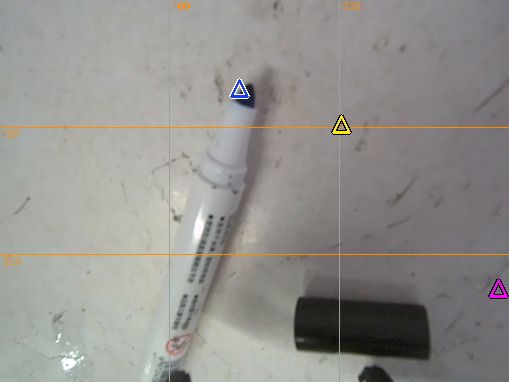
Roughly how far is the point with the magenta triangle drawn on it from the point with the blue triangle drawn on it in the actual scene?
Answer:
80 millimetres
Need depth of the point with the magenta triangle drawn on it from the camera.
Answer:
78 millimetres
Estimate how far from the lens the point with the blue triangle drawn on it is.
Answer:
84 millimetres
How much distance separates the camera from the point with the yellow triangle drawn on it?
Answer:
79 millimetres
